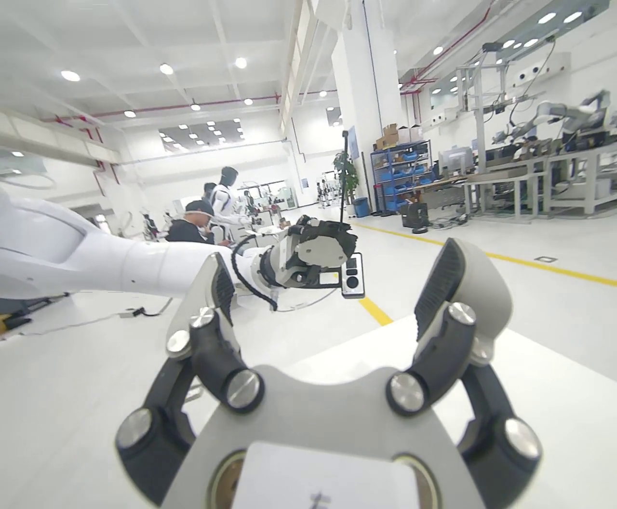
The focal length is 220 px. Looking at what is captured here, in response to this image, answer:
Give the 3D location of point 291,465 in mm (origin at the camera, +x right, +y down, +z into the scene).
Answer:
(-7, 46, 43)

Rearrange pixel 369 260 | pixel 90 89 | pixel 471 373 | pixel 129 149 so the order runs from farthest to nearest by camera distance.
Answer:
pixel 129 149 > pixel 90 89 > pixel 369 260 > pixel 471 373

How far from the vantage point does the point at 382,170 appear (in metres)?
4.91

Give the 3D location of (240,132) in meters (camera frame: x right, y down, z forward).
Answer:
(-2.548, -3.122, 6.315)

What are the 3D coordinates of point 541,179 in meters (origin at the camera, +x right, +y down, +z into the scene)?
(2.990, -0.825, 3.004)

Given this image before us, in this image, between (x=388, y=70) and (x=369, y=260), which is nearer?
(x=369, y=260)

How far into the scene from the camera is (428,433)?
0.05m

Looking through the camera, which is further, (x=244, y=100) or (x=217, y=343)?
(x=244, y=100)

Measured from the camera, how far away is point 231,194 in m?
2.62

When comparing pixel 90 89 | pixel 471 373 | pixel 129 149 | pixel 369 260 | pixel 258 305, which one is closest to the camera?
pixel 471 373

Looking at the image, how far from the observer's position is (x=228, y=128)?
245.39 inches

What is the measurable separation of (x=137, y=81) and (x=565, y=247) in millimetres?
7473

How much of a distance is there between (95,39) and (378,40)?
198.47 inches

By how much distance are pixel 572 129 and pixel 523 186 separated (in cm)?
79.3

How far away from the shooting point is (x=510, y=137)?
127.68 inches

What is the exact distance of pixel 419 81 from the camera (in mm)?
6329

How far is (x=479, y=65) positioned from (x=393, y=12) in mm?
2735

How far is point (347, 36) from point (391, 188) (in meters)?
3.22

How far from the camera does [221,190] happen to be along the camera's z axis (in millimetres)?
2549

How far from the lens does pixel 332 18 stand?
4290 mm

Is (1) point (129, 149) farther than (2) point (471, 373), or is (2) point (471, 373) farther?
(1) point (129, 149)

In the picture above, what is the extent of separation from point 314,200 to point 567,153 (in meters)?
5.32

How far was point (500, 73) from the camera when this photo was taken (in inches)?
131.77
